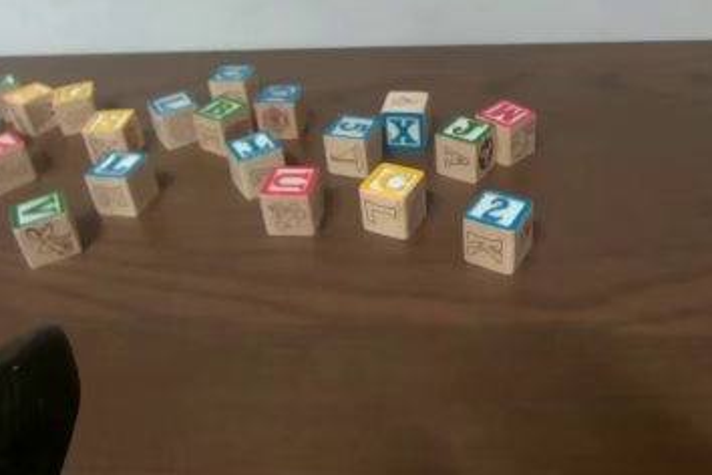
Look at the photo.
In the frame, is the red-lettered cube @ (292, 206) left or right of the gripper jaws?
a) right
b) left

b

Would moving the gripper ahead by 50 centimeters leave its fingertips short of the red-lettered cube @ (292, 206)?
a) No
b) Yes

a

